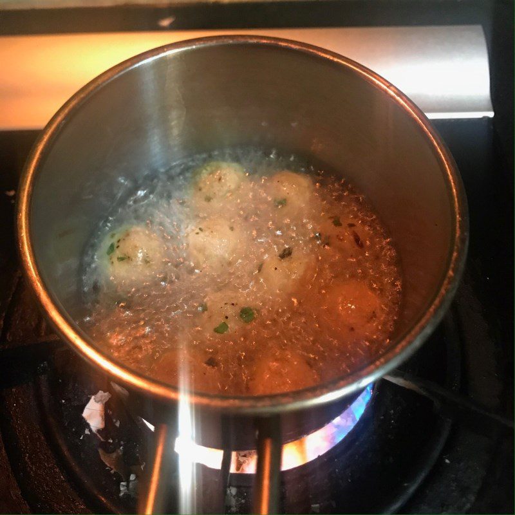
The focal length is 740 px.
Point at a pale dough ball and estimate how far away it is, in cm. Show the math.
Location: (189, 371)
Opposite edges: (156, 363), (223, 378)
Size in pixels = sqrt((223 - 156)**2 + (378 - 363)**2) = 69 px
Real size ~ 2.8 cm
Distance = focal length * real size / size in pixels = 740 * 2.8 / 69 = 30.0 cm
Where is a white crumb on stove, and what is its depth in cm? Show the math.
Location: (96, 411)
Opposite edges: (93, 432), (100, 390)
Size in pixels = sqrt((100 - 93)**2 + (432 - 390)**2) = 43 px
Real size ~ 1.8 cm
Distance = focal length * real size / size in pixels = 740 * 1.8 / 43 = 31.0 cm
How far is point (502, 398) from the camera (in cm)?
31.5
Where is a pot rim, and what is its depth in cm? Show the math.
Location: (277, 399)
Opposite edges: (17, 219), (461, 273)
Size in pixels = sqrt((461 - 17)**2 + (273 - 219)**2) = 447 px
Real size ~ 15.8 cm
Distance = focal length * real size / size in pixels = 740 * 15.8 / 447 = 26.2 cm
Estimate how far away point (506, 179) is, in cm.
36.3
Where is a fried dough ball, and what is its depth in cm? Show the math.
Location: (280, 373)
Opposite edges: (250, 378), (312, 369)
Size in pixels = sqrt((312 - 250)**2 + (378 - 369)**2) = 63 px
Real size ~ 2.6 cm
Distance = focal length * real size / size in pixels = 740 * 2.6 / 63 = 30.5 cm
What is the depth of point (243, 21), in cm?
38.8
